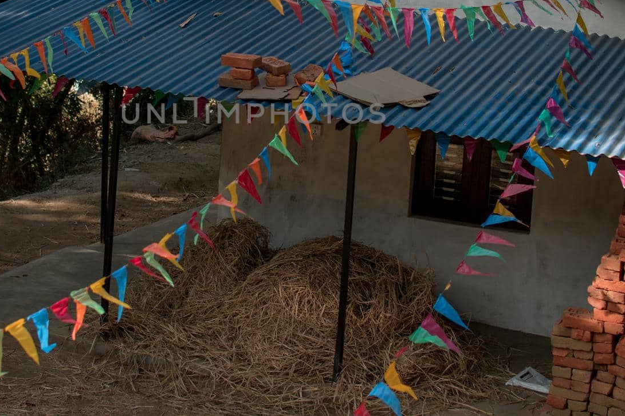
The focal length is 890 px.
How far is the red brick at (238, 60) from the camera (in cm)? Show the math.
Edge pixels: (220, 58), (259, 62)
Physical span ≈ 30.3 cm
Span in the image = sqrt((259 - 220)^2 + (62 - 58)^2) = 39 px
Depth = focal length * physical span / span in the image = 890 * 30.3 / 39 = 691.5 cm
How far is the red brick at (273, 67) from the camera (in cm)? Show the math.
Edge pixels: (260, 61), (290, 71)
Physical span ≈ 25.2 cm
Span in the image = sqrt((290 - 260)^2 + (71 - 61)^2) = 32 px
Depth = focal length * physical span / span in the image = 890 * 25.2 / 32 = 700.9 cm
